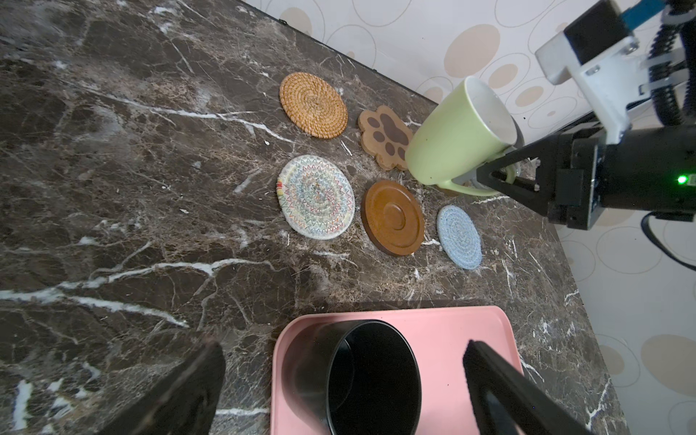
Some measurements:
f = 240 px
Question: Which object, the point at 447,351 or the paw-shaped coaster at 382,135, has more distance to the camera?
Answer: The paw-shaped coaster at 382,135.

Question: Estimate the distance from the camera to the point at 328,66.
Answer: 16.2 inches.

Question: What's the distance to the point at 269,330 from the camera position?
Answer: 9.3 inches.

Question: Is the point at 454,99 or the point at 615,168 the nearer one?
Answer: The point at 615,168.

